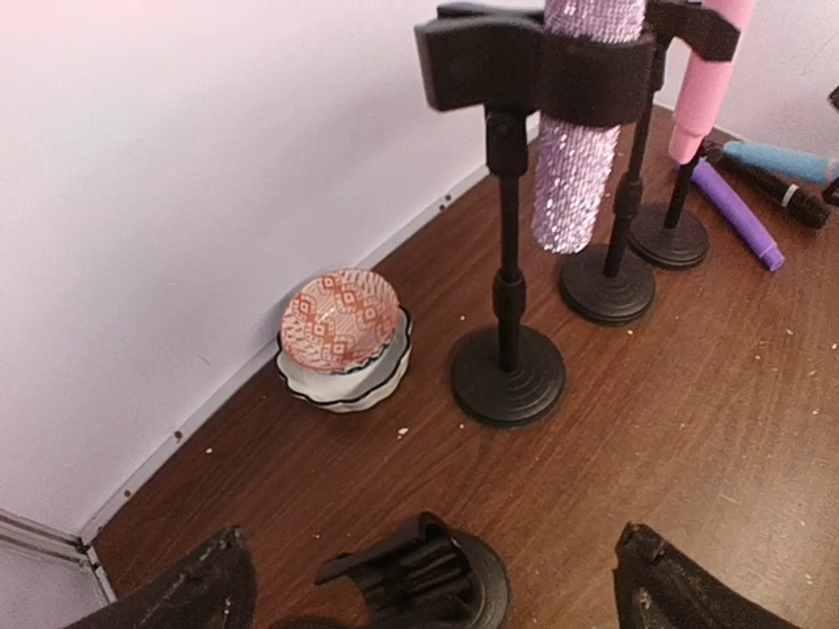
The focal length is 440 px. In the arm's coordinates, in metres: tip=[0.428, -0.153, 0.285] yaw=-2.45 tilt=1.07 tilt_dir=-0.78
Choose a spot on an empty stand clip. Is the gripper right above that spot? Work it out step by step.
Empty stand clip: pixel (414, 566)
Going straight down, the gripper lands at: (464, 576)
Error right in the image ~ -0.017 m
Error up in the image ~ 0.003 m
Image right, in the arm's axes = (cos(yaw), sin(yaw)) = (cos(-2.45), sin(-2.45)) = (-0.770, -0.638)
Image up, in the arm's axes = (-sin(yaw), cos(yaw)) = (0.638, -0.770)
Move = error right * image right + error up * image up = -0.017 * (-0.770, -0.638) + 0.003 * (0.638, -0.770) = (0.015, 0.009) m
Target = tip + move = (0.428, -0.153) + (0.015, 0.009) = (0.443, -0.144) m
Distance to move = sqrt(0.015**2 + 0.009**2) = 0.017 m
Lined up (within 0.02 m)? 0.017 < 0.02, so yes
